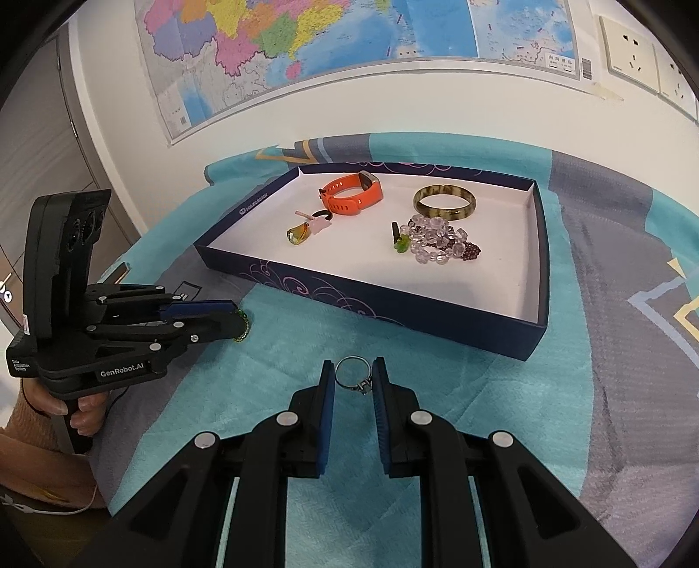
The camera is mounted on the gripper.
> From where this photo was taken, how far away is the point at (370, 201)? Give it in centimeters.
25 cm
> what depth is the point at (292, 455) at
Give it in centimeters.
7 cm
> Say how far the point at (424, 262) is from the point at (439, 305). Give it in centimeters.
7 cm
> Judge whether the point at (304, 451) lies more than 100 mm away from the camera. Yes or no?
no
